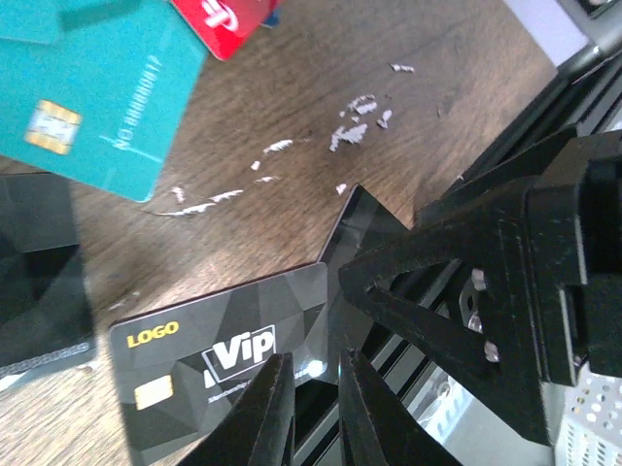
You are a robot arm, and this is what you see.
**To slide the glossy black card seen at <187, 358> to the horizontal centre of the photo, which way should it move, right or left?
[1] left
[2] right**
[2] right

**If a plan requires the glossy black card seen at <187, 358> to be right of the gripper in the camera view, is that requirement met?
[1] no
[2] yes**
[1] no

